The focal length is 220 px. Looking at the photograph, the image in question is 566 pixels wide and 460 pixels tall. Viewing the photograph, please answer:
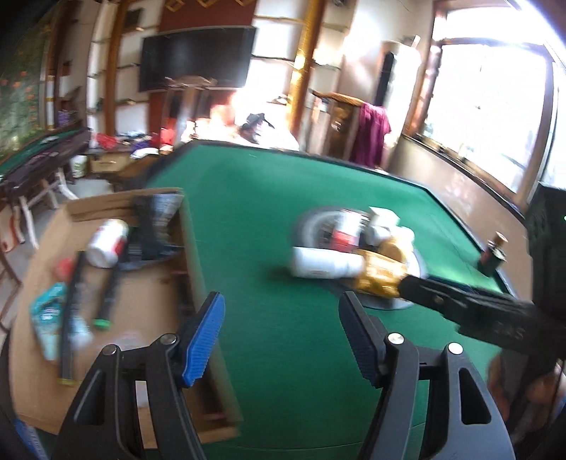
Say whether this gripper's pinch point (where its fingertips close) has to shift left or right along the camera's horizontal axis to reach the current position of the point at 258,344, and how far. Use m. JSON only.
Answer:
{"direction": "left", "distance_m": 0.022}

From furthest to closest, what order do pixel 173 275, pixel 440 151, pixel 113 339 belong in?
pixel 440 151
pixel 173 275
pixel 113 339

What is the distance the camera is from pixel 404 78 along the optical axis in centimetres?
130.9

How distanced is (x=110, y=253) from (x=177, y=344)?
0.594 ft

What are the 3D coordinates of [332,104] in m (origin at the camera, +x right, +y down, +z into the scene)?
(0.328, -0.866, 1.199)

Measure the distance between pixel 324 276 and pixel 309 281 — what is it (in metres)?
0.023

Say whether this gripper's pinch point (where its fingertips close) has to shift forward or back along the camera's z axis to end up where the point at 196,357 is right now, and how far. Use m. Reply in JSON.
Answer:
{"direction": "back", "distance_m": 0.061}

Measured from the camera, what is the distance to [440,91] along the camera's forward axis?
4.127 ft

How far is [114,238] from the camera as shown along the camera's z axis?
0.192 m

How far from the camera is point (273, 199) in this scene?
0.389 meters

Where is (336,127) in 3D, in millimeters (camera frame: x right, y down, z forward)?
(329, -668, 1162)

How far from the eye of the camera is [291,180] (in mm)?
469

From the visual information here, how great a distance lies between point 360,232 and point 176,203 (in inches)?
10.72

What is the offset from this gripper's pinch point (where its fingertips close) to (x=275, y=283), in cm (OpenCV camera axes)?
(-0.8, 1.6, 10.9)

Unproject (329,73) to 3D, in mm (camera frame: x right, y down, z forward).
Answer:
(454, -1570, 1603)

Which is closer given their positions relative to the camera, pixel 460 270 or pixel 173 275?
pixel 173 275

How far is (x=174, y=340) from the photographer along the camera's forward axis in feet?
0.229

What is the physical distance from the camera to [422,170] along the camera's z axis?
4.978 ft

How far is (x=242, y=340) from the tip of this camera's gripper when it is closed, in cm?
8.4

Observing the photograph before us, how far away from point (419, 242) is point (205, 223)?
388 mm

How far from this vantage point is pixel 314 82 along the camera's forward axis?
1.688 meters

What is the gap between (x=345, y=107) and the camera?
1.096 meters

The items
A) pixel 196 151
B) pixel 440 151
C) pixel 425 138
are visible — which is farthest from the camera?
pixel 425 138

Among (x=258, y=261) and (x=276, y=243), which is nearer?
(x=258, y=261)

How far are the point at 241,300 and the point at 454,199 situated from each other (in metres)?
1.667

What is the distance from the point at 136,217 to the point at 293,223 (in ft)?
0.739

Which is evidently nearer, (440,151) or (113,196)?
(113,196)
